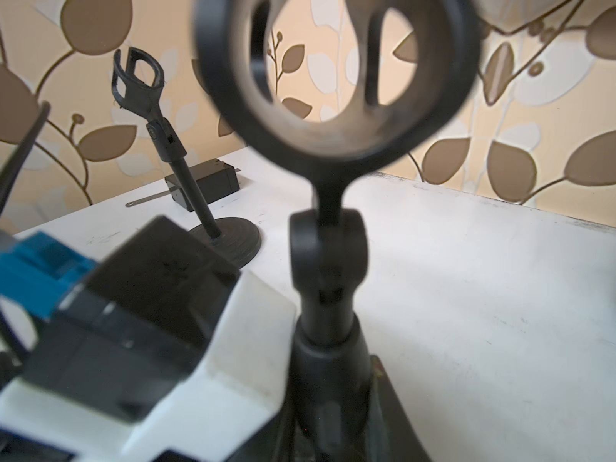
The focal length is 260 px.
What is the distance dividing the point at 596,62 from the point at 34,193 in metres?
0.90

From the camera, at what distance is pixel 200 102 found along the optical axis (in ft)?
2.18

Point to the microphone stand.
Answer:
[328,280]

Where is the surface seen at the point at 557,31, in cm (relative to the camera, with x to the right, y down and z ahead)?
(31.5, -23.4, 29.9)

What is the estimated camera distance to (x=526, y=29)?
314 millimetres

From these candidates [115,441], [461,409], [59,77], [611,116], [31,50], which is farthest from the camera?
[59,77]

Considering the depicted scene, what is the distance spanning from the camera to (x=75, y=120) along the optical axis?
0.52 m

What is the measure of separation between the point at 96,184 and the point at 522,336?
2.439 feet

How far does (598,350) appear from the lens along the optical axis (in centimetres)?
20.3

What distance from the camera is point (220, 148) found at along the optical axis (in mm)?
738

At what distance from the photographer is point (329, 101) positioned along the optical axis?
1.816ft

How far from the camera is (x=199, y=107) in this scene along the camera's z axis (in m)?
0.67

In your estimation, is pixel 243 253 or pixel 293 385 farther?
pixel 243 253

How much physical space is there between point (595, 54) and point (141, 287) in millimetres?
503

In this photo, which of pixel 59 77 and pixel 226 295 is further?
pixel 59 77

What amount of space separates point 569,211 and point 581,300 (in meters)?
0.21

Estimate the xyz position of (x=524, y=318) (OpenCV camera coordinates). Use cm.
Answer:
(20.8, 7.8, 23.5)

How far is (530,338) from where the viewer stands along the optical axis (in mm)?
218
